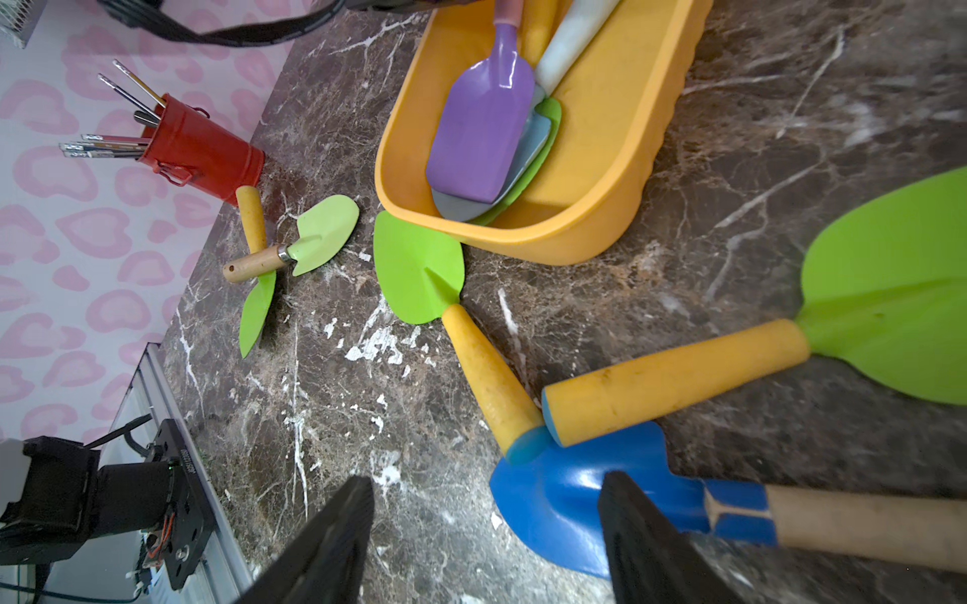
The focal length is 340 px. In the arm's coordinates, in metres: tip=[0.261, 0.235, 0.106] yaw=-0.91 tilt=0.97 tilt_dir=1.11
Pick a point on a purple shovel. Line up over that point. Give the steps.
Purple shovel: pixel (488, 101)
Spot straight below the gripper: (576, 476)
Error right in the image ≈ -0.027 m
Error up in the image ≈ 0.208 m
Image right, in the arm's axes = (cos(yaw), sin(yaw)) = (cos(-0.91), sin(-0.91)) = (0.614, -0.790)
Image up, in the arm's axes = (-sin(yaw), cos(yaw)) = (0.790, 0.614)
Move = error right * image right + error up * image up = -0.027 * (0.614, -0.790) + 0.208 * (0.790, 0.614) = (0.148, 0.149) m
Target = tip + move = (0.261, 0.235) + (0.148, 0.149) = (0.409, 0.384) m
Distance to move = sqrt(0.148^2 + 0.149^2) = 0.210 m
Lined up already (within 0.02 m)? 0.210 >= 0.02, so no
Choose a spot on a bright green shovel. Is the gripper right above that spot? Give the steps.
Bright green shovel: pixel (864, 288)
Spot straight below the gripper: (576, 476)
Error right in the image ≈ 0.117 m
Error up in the image ≈ 0.066 m
Image right, in the arm's axes = (cos(yaw), sin(yaw)) = (cos(-0.91), sin(-0.91)) = (0.614, -0.790)
Image up, in the arm's axes = (-sin(yaw), cos(yaw)) = (0.790, 0.614)
Move = error right * image right + error up * image up = 0.117 * (0.614, -0.790) + 0.066 * (0.790, 0.614) = (0.124, -0.052) m
Target = tip + move = (0.261, 0.235) + (0.124, -0.052) = (0.385, 0.183) m
Distance to move = sqrt(0.124^2 + (-0.052)^2) = 0.134 m
Lined up (within 0.02 m)? 0.134 >= 0.02, so no
